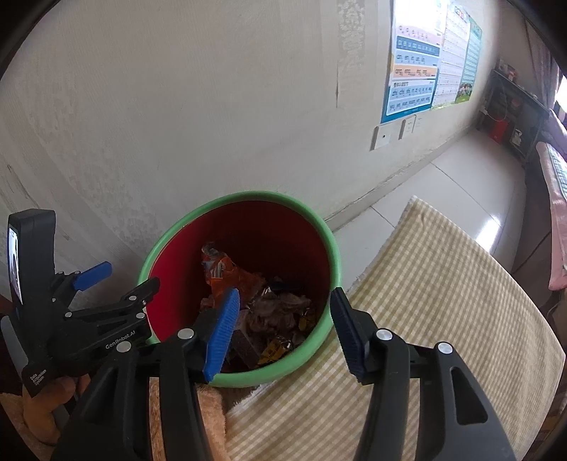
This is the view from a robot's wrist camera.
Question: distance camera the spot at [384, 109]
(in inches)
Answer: 19.5 inches or so.

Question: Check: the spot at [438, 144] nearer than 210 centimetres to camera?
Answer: Yep.

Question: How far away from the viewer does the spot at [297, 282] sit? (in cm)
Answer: 37.1 centimetres, roughly.

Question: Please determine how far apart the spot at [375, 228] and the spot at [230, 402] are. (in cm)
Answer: Just about 79.2 centimetres.

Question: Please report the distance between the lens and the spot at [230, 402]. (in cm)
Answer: It's roughly 17.2 centimetres from the lens.

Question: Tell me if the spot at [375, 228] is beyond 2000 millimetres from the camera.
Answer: Nope.

